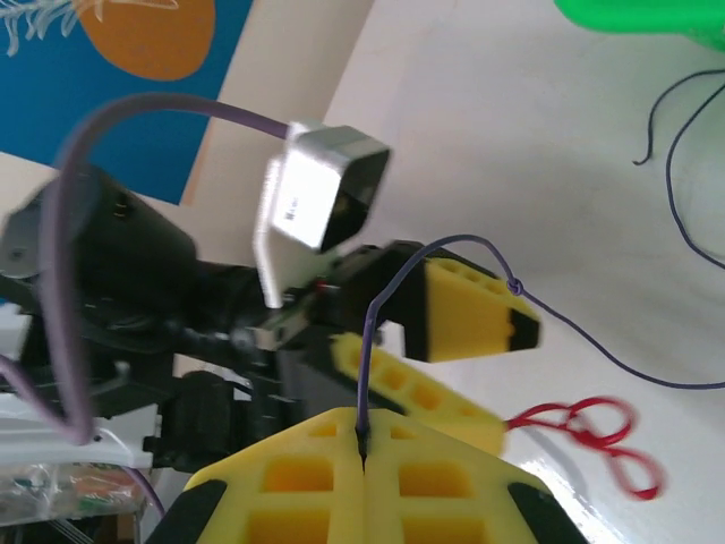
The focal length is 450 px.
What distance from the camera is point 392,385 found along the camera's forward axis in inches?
5.71

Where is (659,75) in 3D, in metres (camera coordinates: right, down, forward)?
(0.174, -0.115, 0.257)

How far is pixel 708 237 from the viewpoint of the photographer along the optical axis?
0.719 feet

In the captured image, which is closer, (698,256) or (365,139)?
(365,139)

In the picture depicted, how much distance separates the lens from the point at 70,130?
1.752 feet

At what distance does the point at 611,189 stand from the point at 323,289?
0.19 m

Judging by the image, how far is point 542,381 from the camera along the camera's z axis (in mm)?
272

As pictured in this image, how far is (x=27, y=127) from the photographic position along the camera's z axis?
51.4 cm

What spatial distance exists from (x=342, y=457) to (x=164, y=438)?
1.227 ft

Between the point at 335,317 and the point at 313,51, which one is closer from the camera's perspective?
the point at 335,317

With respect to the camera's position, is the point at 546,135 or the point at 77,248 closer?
the point at 77,248

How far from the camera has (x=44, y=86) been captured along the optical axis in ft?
1.66

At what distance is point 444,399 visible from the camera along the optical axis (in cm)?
14.2

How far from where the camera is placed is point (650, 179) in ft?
0.81

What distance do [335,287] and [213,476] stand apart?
12.9 centimetres

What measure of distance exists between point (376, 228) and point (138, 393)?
27.4cm

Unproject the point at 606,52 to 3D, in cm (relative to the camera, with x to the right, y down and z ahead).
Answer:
(16.1, -14.3, 28.7)
